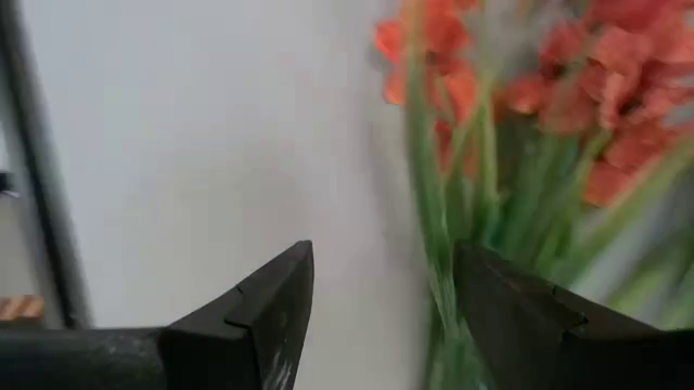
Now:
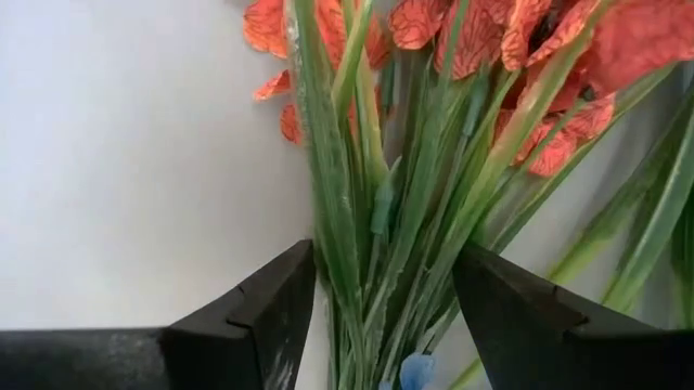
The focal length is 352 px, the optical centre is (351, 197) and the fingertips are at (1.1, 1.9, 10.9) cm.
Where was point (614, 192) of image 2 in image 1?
[663, 239]
